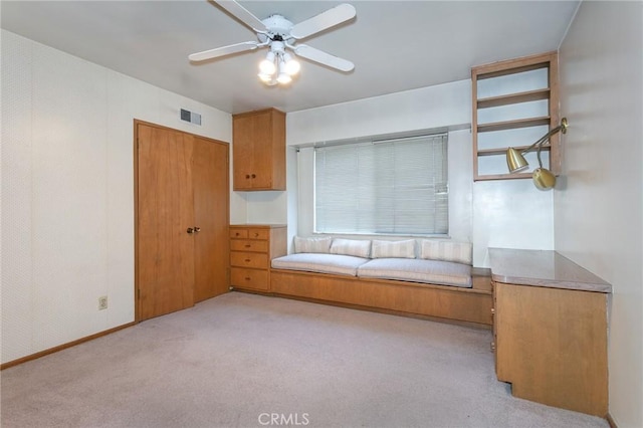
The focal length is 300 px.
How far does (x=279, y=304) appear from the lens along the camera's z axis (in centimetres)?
373

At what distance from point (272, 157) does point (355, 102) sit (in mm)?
1306

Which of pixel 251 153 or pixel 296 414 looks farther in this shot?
pixel 251 153

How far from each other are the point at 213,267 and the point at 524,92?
13.1 feet

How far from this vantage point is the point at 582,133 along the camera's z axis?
81.1 inches

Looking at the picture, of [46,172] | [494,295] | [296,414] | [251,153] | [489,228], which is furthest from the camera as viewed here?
[251,153]

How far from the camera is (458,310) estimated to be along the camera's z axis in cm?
296

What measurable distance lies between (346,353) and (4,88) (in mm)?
3296

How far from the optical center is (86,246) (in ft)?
9.10

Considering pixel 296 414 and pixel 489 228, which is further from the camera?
pixel 489 228

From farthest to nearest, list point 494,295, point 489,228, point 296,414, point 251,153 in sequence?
point 251,153 > point 489,228 > point 494,295 > point 296,414

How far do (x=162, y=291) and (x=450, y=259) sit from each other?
129 inches

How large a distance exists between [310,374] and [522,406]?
1.29m

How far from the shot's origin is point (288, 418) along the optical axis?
1654 mm

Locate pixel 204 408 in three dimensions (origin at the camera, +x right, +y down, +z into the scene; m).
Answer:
(-0.68, 1.13, 1.76)

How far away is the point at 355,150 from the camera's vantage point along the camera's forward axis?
166 inches

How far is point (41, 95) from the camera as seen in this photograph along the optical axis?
247 cm

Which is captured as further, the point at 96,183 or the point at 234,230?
the point at 234,230

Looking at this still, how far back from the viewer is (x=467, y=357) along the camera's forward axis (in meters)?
2.35

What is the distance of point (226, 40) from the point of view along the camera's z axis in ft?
8.05

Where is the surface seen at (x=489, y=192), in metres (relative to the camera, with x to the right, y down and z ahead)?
(1.71, -0.22, 3.08)

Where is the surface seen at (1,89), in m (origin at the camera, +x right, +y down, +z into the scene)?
(-2.38, -0.92, 2.25)

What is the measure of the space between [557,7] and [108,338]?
445 centimetres
